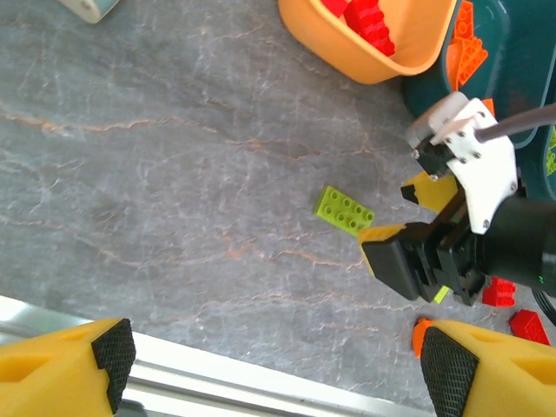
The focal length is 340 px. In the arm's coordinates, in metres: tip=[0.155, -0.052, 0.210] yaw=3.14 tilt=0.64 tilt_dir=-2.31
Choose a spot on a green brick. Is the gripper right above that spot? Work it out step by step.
Green brick: at (336, 208)
Spot straight below the gripper: (168, 256)
Error right in the image ≈ 0.159 m
Error up in the image ≈ 0.036 m
Image right, in the arm's axes = (cos(yaw), sin(yaw)) = (cos(3.14), sin(3.14)) = (-1.000, 0.002)
Image up, in the arm's axes = (-sin(yaw), cos(yaw)) = (-0.002, -1.000)
Move = error right * image right + error up * image up = 0.159 * (-1.000, 0.002) + 0.036 * (-0.002, -1.000) = (-0.159, -0.036) m
Goal = tip + move = (0.155, -0.052) + (-0.159, -0.036) = (-0.004, -0.088) m
Length of the move = sqrt((-0.159)^2 + (-0.036)^2) = 0.163 m
Lined up (within 0.02 m)? 0.163 >= 0.02, so no
